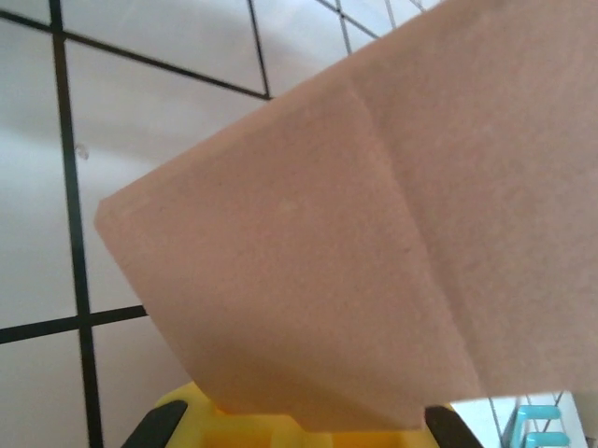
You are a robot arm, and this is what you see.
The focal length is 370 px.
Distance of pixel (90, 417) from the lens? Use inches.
It's 4.2 inches away.
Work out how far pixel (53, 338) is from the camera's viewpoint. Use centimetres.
About 10.6 centimetres from the camera.
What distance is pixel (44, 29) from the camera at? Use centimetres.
That's 12.5 centimetres.
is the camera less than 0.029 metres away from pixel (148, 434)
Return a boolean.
false
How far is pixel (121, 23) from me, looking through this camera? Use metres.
0.148 metres from the camera.
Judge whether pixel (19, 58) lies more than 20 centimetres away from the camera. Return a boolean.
false
